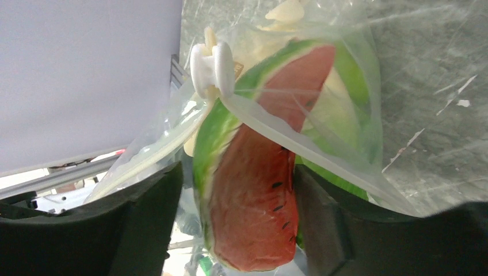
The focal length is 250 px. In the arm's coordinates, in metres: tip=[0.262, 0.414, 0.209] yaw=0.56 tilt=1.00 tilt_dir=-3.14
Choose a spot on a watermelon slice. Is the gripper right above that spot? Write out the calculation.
Watermelon slice: at (243, 164)
Where the gripper would land: (393, 109)
Error right in the image ≈ 0.012 m (measured in the arm's xy plane; from this camera angle, the point appears left of the landing spot)
Error up in the image ≈ 0.010 m (measured in the arm's xy plane; from this camera angle, the point appears below the landing spot)
Image right, in the arm's axes = (cos(yaw), sin(yaw)) = (cos(0.56), sin(0.56)) = (0.847, 0.531)
Image up, in the arm's axes = (-sin(yaw), cos(yaw)) = (-0.531, 0.847)
Move = error right × image right + error up × image up = 0.012 × (0.847, 0.531) + 0.010 × (-0.531, 0.847) = (0.005, 0.015) m
Goal = tip + move = (0.262, 0.414) + (0.005, 0.015) = (0.267, 0.429) m
Distance to move = √(0.005² + 0.015²) = 0.016 m
Lined up (within 0.02 m)? 0.016 < 0.02, so yes
